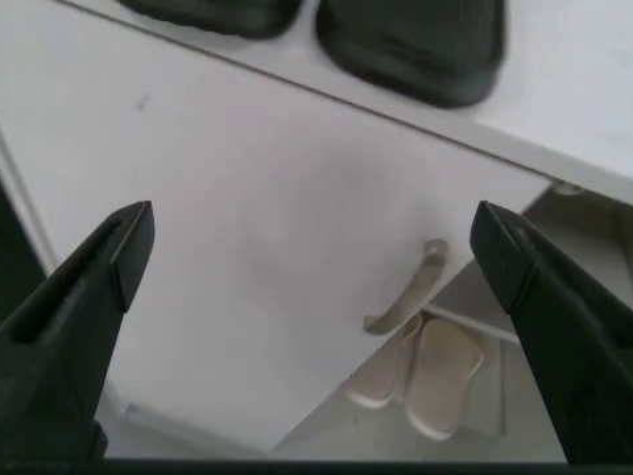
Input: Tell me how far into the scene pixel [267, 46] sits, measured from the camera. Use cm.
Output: 18.2
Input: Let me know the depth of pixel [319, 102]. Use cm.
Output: 19.7
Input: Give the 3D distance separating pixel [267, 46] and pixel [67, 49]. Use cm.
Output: 11.0
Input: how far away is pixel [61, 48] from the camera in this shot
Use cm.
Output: 21.0
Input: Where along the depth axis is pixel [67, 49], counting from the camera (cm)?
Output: 21.0
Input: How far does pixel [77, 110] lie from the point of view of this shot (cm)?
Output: 24.0
